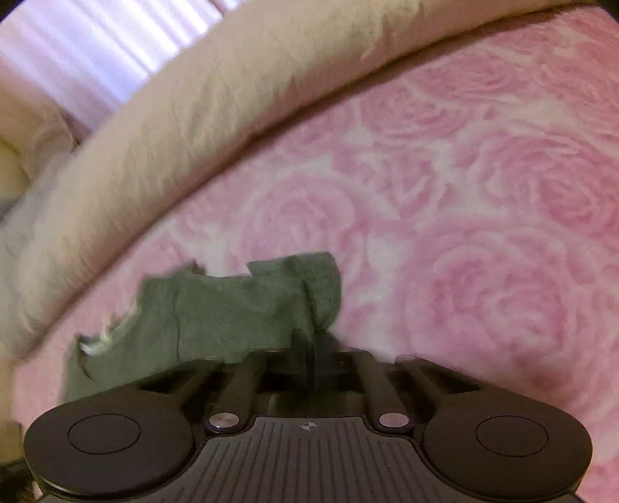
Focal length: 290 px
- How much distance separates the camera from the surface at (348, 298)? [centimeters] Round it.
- That's 17cm.
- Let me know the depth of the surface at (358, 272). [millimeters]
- It's roughly 170mm from the lens.
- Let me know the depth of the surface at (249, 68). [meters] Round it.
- The depth is 0.23m.
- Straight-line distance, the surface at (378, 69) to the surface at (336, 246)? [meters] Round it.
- About 0.22m.
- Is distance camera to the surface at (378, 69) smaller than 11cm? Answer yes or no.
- no
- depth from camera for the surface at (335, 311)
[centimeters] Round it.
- 16cm.
